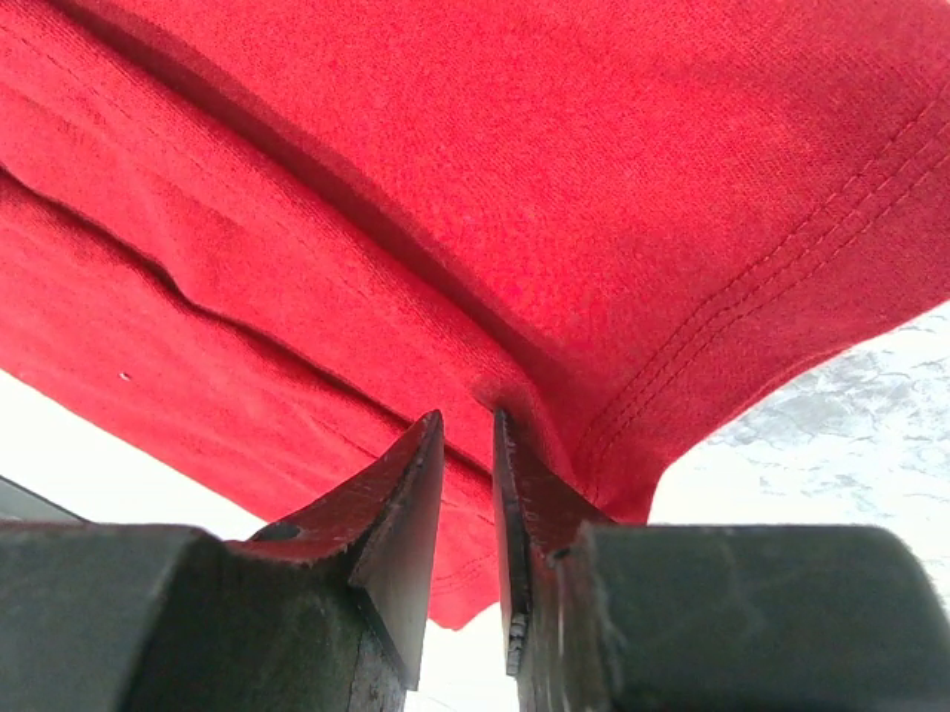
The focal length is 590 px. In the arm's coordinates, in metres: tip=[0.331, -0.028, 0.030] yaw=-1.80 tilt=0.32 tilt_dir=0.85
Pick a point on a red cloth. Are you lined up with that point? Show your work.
Red cloth: at (302, 226)
Where the gripper would land: (475, 402)
Error right in the image ≈ -0.041 m
Error up in the image ≈ 0.046 m
Image right, in the arm's axes = (cos(yaw), sin(yaw)) = (cos(-1.80), sin(-1.80)) = (-0.227, -0.974)
Image up, in the arm's axes = (-sin(yaw), cos(yaw)) = (0.974, -0.227)
Move = error right * image right + error up * image up = -0.041 * (-0.227, -0.974) + 0.046 * (0.974, -0.227) = (0.054, 0.029) m
Goal = tip + move = (0.331, -0.028) + (0.054, 0.029) = (0.385, 0.001) m
Length of the move = sqrt(0.054^2 + 0.029^2) = 0.061 m
Lined up (within 0.02 m)? 0.061 >= 0.02, so no
